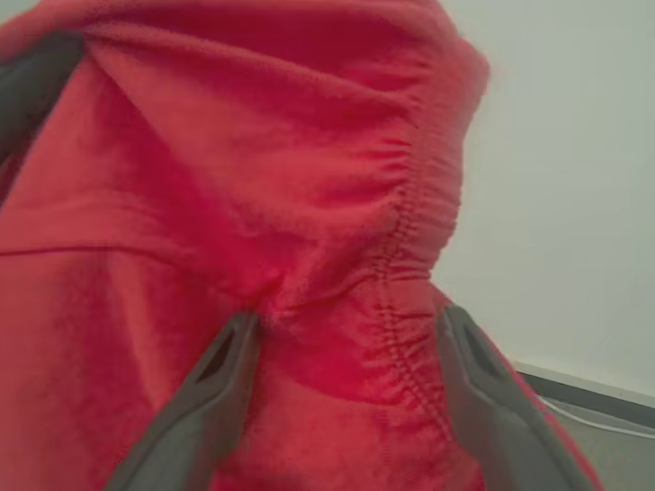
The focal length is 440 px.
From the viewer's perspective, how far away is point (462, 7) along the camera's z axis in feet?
1.75

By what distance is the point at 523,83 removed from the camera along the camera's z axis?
1.722ft

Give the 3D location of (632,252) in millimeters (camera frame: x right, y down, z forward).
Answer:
(365, 7, 515)

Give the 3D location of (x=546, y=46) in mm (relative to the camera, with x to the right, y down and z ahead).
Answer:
(239, -218, 490)

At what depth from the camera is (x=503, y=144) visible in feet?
1.89

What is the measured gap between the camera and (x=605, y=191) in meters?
0.51

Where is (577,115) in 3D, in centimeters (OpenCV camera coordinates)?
(28.0, -14.7, 49.8)

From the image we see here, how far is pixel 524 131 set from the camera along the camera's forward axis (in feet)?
1.80

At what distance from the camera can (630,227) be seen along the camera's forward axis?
508 millimetres

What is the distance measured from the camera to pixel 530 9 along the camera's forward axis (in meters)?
0.48

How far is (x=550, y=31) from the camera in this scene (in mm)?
480

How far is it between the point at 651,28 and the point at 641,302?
0.31 metres

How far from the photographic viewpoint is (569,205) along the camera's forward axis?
550mm

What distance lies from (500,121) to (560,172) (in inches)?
3.84
